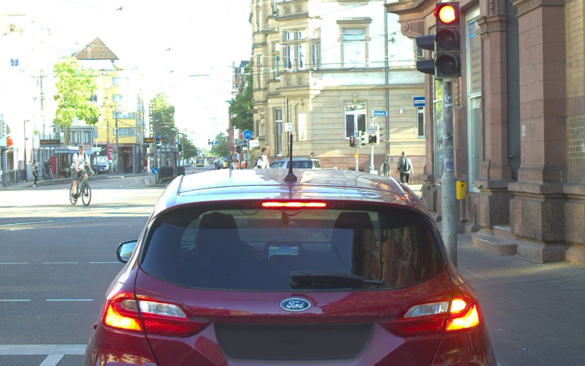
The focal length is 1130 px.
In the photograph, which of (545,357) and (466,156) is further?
(466,156)

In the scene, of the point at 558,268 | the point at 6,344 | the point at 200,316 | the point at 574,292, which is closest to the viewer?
the point at 200,316

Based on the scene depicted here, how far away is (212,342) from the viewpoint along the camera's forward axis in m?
4.19

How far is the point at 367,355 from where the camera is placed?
163 inches

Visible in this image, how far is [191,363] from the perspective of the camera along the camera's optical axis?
13.7 feet

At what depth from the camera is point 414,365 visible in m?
4.15

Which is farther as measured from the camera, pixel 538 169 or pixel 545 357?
pixel 538 169

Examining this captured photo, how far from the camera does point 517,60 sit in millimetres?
17293

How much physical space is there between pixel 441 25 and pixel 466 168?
4.69 metres

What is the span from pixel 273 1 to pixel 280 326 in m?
74.5

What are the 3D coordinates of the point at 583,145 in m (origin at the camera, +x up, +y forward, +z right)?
(0.47, 14.26, 3.67)

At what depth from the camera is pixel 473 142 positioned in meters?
19.9

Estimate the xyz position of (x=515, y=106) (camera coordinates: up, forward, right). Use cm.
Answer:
(116, 1725, 341)

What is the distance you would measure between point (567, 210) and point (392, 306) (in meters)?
10.7

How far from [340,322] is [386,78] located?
58899 mm

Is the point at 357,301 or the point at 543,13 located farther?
the point at 543,13

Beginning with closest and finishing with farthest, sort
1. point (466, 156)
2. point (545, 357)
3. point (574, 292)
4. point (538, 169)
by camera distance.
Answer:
point (545, 357)
point (574, 292)
point (538, 169)
point (466, 156)

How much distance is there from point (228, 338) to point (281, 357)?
0.68 feet

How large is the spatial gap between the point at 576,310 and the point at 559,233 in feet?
13.3

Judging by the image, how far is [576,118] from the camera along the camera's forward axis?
14.5 m

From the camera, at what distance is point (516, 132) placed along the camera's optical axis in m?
17.3

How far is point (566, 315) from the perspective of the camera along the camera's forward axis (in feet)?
33.5

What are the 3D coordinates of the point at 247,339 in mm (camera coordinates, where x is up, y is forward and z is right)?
(-577, 4213, -169)
